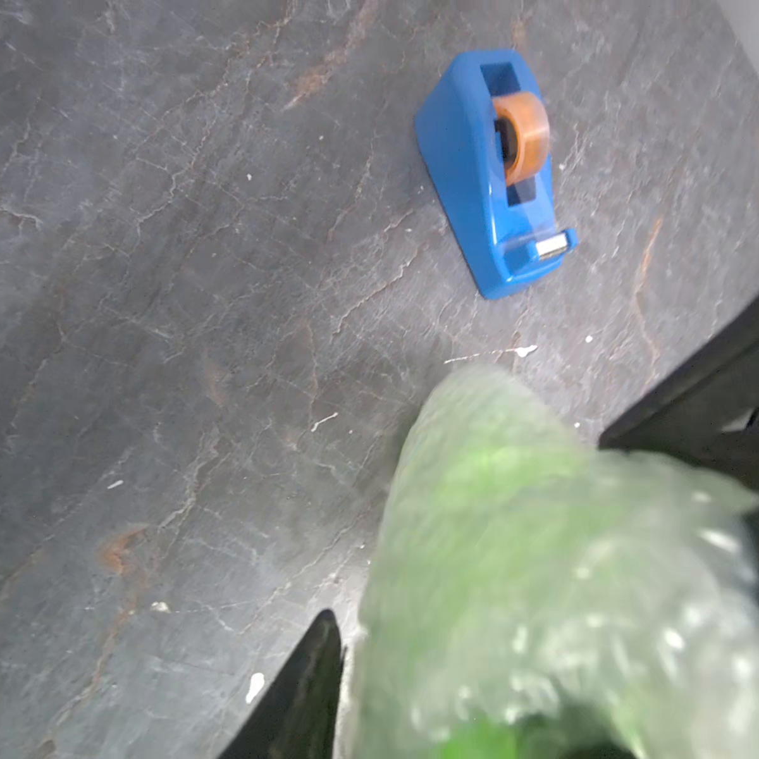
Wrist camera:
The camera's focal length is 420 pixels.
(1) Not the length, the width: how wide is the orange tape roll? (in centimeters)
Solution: 2.4 centimetres
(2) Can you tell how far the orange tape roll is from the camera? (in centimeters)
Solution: 21.8 centimetres
